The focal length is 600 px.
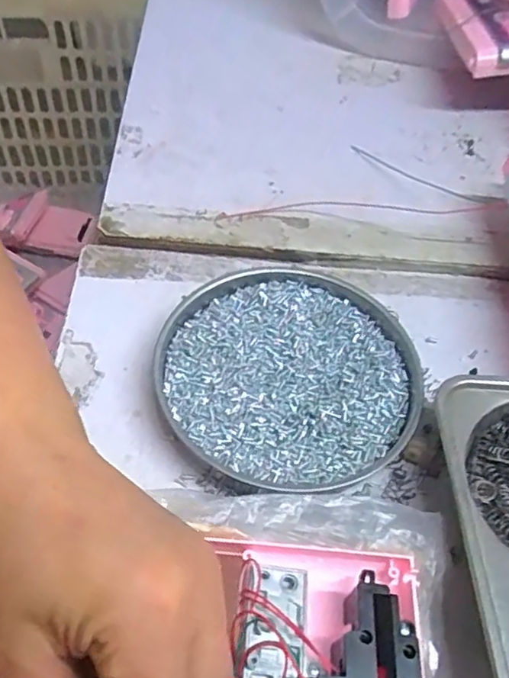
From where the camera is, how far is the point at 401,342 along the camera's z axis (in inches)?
13.19

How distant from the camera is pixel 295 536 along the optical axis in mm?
249

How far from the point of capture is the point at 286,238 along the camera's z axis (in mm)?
396

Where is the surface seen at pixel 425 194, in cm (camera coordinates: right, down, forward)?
(11.3, -9.4, 42.0)

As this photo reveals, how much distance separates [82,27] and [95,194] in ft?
1.190

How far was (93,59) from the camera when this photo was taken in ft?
3.920

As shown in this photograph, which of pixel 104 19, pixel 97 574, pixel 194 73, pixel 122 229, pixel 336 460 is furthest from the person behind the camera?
pixel 104 19

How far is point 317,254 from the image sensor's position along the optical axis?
390 mm

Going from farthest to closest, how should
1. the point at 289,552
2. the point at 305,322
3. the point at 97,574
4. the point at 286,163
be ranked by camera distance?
1. the point at 286,163
2. the point at 305,322
3. the point at 289,552
4. the point at 97,574

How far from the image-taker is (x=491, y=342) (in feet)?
1.207

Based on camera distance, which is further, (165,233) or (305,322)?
(165,233)

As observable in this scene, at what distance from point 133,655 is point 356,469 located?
0.532 feet

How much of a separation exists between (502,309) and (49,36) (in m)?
1.076

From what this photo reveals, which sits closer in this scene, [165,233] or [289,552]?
[289,552]

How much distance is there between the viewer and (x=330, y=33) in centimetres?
55.2

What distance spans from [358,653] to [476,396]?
14.4cm

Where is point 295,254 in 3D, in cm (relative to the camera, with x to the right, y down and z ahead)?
(2.6, -5.1, 39.0)

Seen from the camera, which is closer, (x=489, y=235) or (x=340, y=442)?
(x=340, y=442)

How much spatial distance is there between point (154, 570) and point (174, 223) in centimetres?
27.4

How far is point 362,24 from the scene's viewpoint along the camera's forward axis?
52.3 centimetres

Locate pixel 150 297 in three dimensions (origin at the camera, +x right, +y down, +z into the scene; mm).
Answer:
(-62, -24, 366)

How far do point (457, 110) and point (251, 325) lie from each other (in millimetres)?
288

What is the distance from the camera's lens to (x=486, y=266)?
398 millimetres
